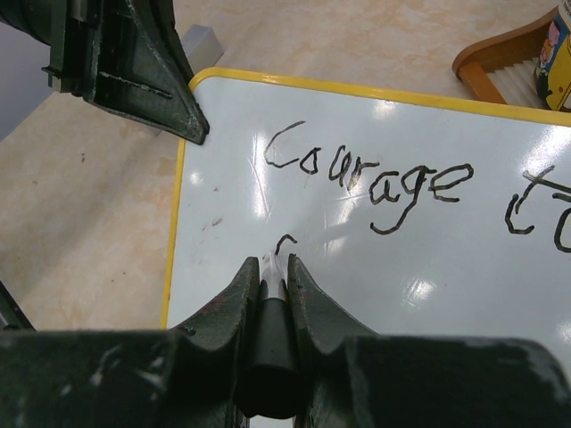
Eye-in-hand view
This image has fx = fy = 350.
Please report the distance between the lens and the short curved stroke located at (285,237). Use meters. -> I'd say 0.228 m.
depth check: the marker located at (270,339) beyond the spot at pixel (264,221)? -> No.
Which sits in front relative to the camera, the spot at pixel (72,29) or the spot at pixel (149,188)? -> The spot at pixel (72,29) is closest.
